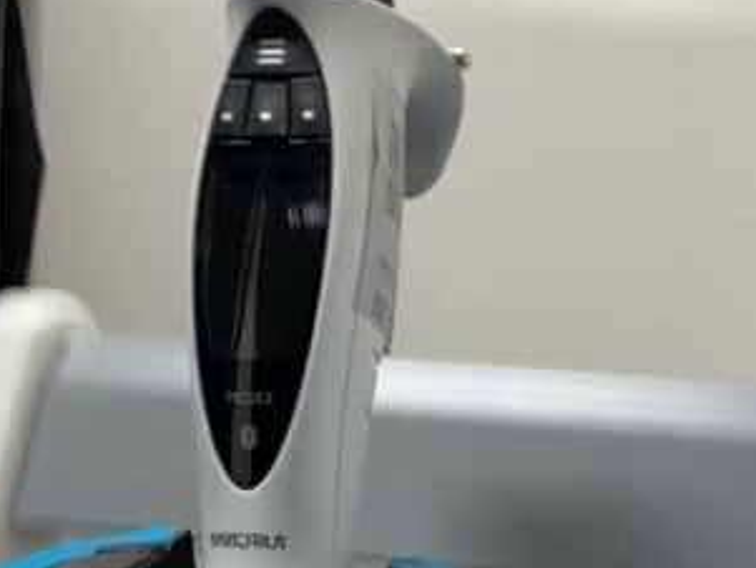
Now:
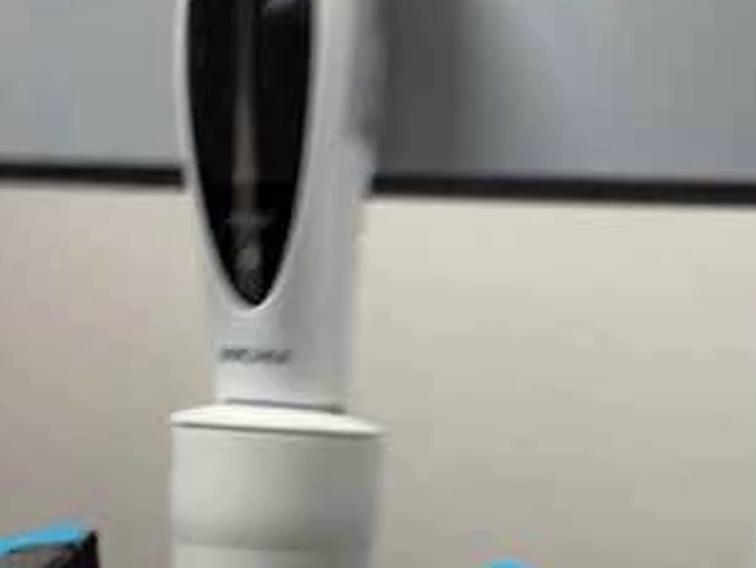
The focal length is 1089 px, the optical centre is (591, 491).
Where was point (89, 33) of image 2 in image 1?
hidden
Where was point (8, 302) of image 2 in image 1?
hidden
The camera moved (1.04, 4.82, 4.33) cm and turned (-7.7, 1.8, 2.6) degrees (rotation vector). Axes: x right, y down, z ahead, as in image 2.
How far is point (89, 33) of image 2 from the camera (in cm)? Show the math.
Match in image 1: hidden, so can't triangulate
Estimated depth ≈ 22.6 cm
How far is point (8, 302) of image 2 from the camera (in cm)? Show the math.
Match in image 1: hidden, so can't triangulate
Estimated depth ≈ 96.5 cm
